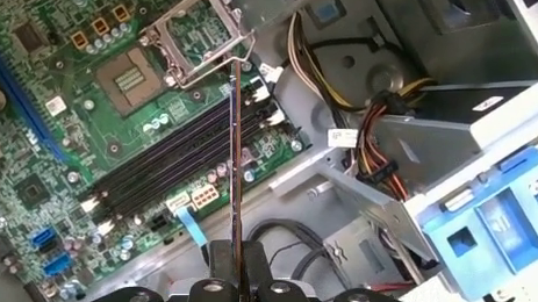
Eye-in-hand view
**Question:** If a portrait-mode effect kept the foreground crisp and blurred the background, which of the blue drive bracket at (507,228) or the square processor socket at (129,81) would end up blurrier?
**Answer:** the square processor socket

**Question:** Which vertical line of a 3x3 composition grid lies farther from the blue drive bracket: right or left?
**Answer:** left

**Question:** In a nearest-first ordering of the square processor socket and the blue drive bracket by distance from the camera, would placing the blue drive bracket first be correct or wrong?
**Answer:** correct

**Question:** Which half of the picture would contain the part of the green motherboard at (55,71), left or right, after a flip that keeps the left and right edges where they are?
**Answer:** left

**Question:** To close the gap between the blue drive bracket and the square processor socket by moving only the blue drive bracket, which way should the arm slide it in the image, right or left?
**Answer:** left

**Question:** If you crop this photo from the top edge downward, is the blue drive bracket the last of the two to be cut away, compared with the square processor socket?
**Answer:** yes

